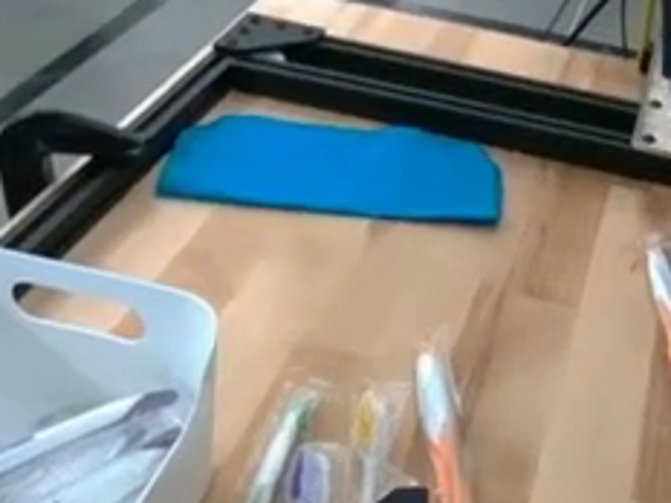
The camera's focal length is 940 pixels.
depth of the spot at pixel (180, 466): 35 centimeters
depth to the spot at pixel (669, 325): 48 centimeters
camera range to the spot at pixel (264, 426): 43 centimeters
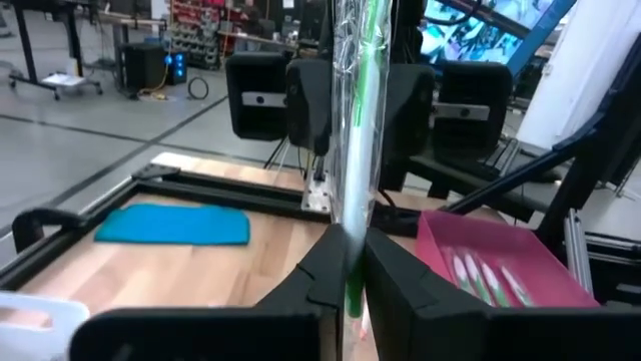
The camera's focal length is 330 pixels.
depth of the spot at pixel (223, 134): 323 centimeters
depth to the spot at pixel (255, 88): 23 centimeters
camera range to the spot at pixel (184, 16): 473 centimeters
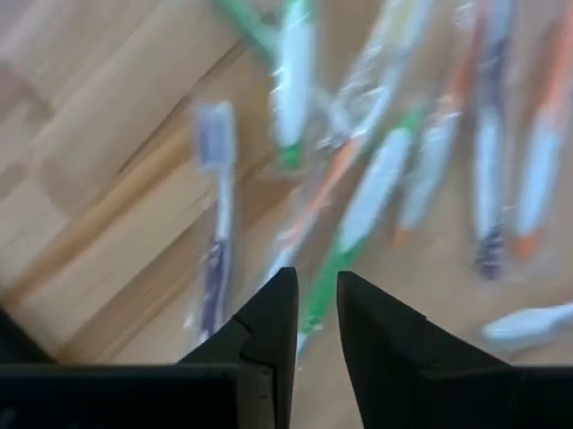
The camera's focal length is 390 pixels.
depth of the spot at pixel (513, 109): 17 centimeters
depth to the spot at pixel (135, 267): 20 centimeters
camera range to the spot at pixel (450, 267): 19 centimeters
